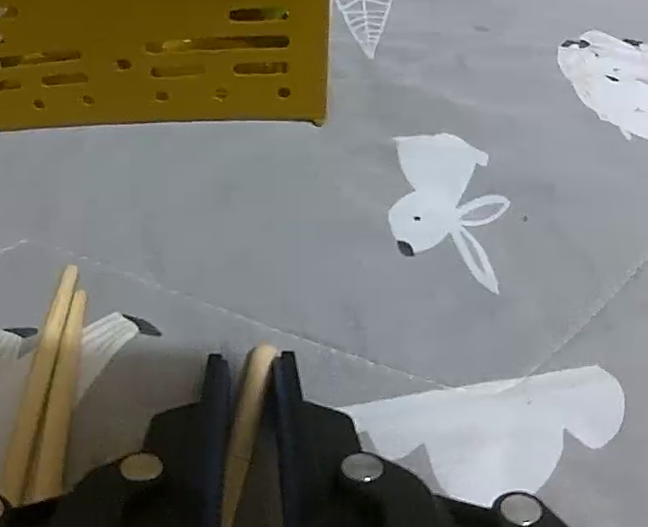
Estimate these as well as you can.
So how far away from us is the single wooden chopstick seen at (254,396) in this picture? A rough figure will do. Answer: about 12 centimeters
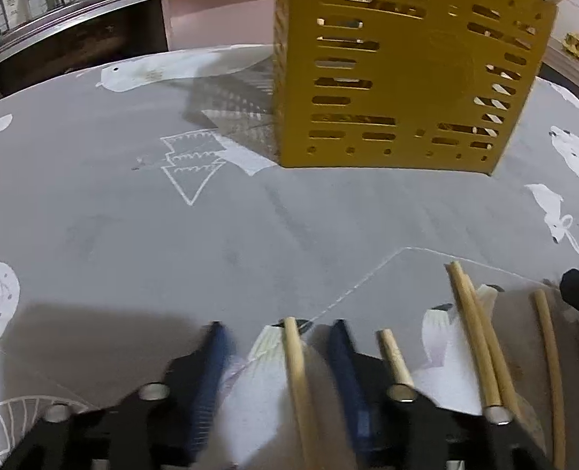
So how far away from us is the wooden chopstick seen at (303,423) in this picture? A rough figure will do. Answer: about 10 centimeters
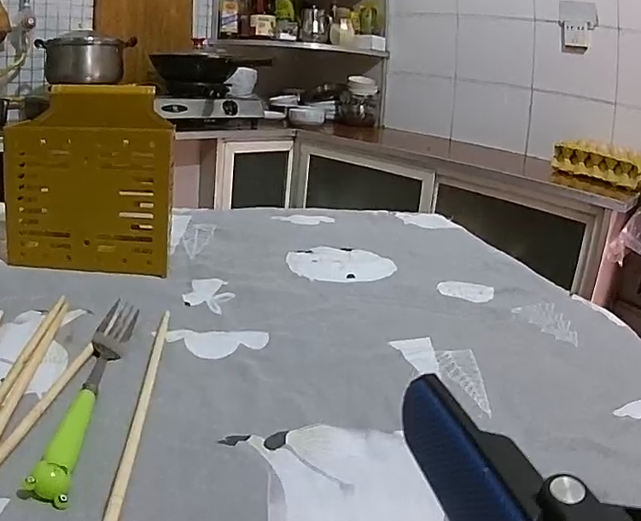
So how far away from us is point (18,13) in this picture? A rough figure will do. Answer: about 140 centimeters
